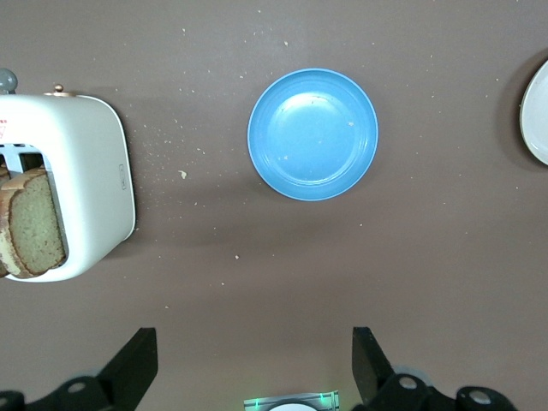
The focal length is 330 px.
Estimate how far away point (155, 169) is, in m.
0.53
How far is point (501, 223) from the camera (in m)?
0.58
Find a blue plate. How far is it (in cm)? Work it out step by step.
Pixel: (312, 134)
Endpoints: (312, 68), (312, 200)
Apparent span = 200 - 68 = 132 px
Actual span ≈ 19.8 cm
Distance = focal length * actual span / apparent span = 330 * 19.8 / 132 = 49.5 cm
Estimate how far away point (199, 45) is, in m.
0.48
